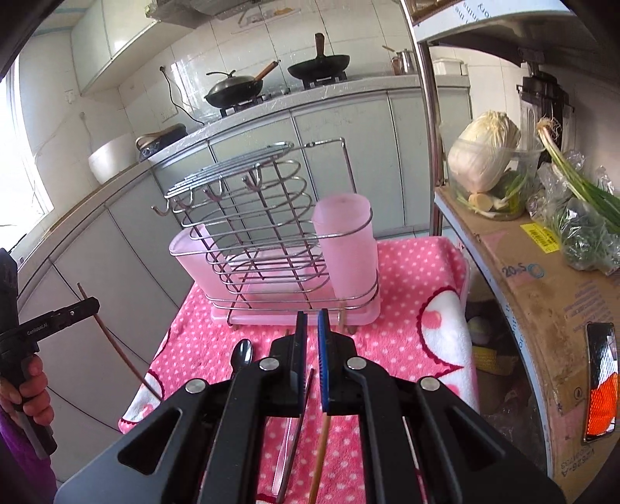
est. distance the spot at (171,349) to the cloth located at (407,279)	42.5 centimetres
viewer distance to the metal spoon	31.3 centimetres
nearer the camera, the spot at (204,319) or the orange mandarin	not visible
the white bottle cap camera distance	white bottle cap not found
